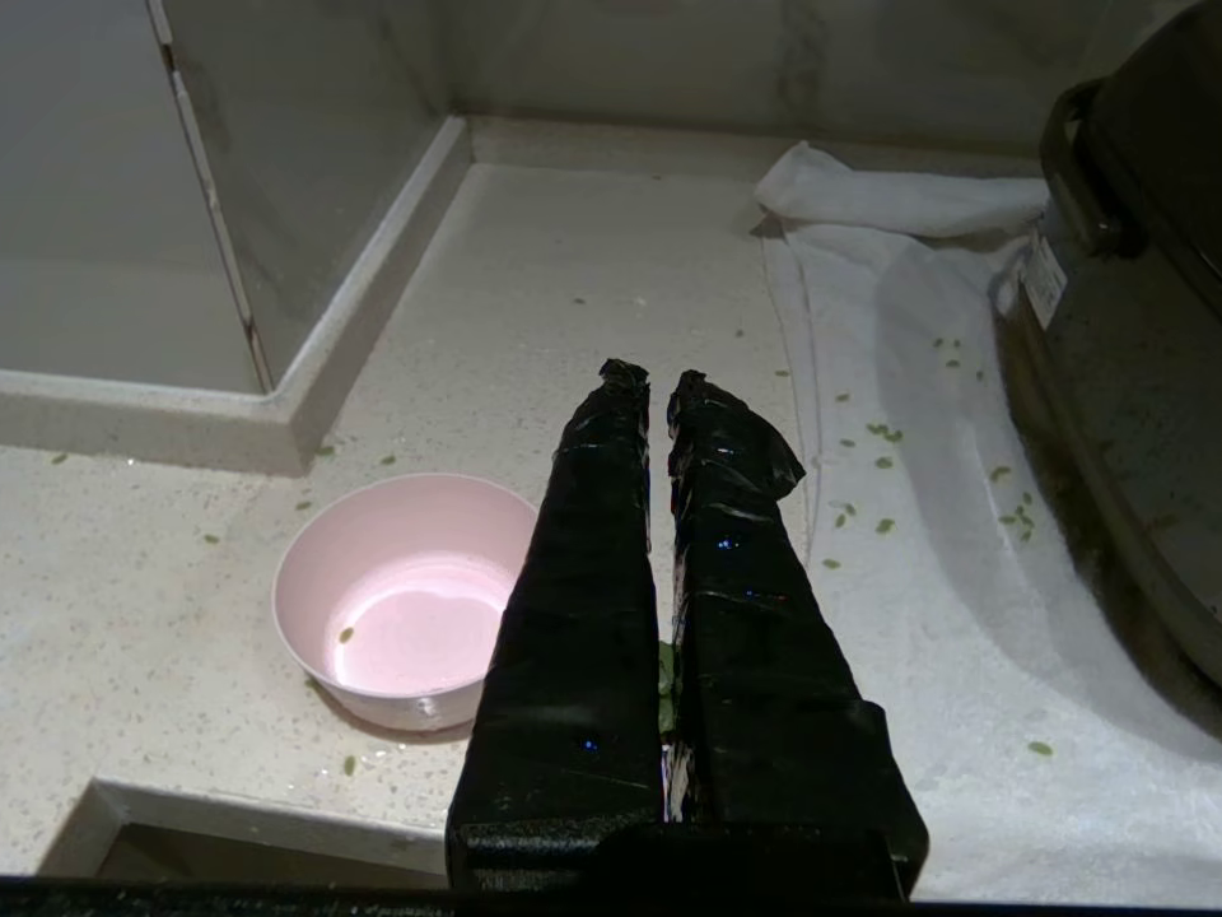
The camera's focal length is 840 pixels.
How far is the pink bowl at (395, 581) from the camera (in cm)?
37.3
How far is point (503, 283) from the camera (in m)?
0.59
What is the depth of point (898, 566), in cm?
40.1
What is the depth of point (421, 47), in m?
0.62
